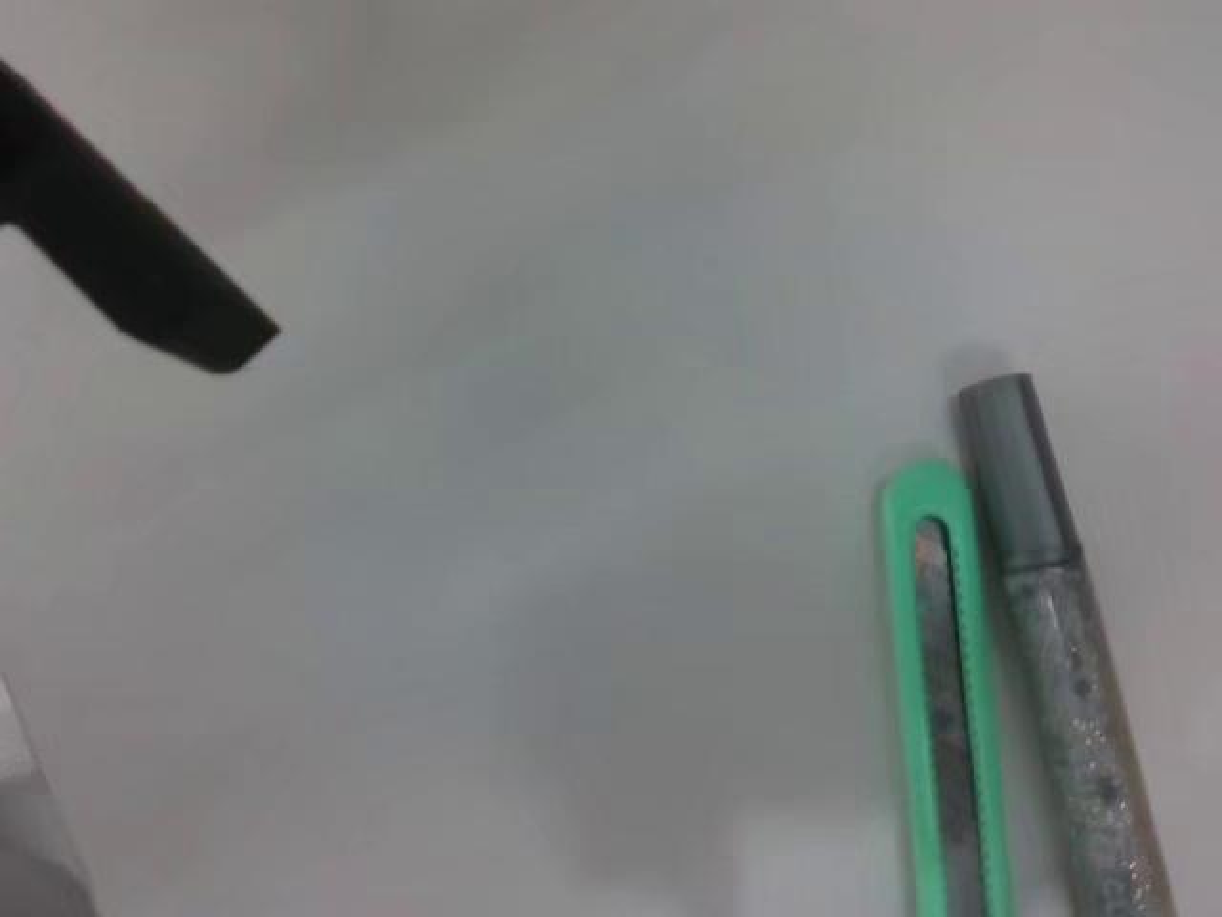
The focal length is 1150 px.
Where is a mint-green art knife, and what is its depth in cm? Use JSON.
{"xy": [957, 820], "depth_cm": 19.4}
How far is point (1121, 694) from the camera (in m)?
0.194
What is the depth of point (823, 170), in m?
0.212
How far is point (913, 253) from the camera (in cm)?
21.0
